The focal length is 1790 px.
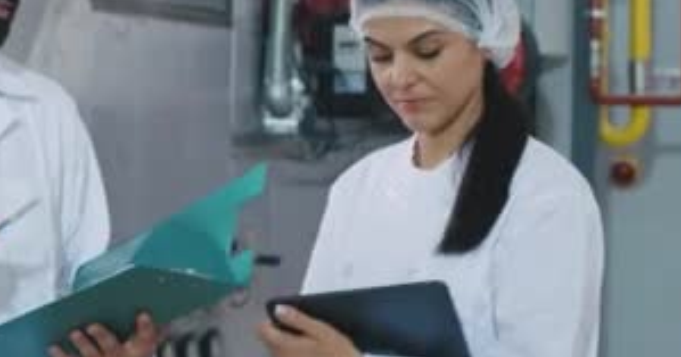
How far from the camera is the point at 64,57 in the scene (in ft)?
8.51

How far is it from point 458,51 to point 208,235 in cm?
35

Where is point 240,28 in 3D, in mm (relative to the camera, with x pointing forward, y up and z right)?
(3242, 273, -182)

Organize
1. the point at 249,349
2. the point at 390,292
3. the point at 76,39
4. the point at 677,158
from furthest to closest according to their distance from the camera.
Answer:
the point at 677,158
the point at 249,349
the point at 76,39
the point at 390,292

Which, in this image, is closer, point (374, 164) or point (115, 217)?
point (374, 164)

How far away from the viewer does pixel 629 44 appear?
401 centimetres

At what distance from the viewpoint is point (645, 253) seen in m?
4.26

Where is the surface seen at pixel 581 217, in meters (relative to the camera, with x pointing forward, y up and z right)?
(1.77, -0.04, 0.24)

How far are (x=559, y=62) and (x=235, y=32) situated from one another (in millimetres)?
1426

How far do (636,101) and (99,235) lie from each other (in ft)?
6.52

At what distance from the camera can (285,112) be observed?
3303 mm

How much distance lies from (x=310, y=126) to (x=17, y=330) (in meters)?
1.76

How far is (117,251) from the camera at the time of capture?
1.83m

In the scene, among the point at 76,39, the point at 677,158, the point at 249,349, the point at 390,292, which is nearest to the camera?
the point at 390,292

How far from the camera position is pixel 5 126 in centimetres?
193

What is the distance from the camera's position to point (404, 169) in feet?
6.30

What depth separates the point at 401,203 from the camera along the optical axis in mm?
1887

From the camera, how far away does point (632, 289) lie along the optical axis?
428cm

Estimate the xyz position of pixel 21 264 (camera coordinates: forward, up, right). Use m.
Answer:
(1.92, -0.09, -0.35)

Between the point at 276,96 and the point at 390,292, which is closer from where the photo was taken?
the point at 390,292

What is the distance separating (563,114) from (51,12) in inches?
84.2

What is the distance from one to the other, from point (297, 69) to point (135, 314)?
1.61m

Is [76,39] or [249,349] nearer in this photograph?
[76,39]
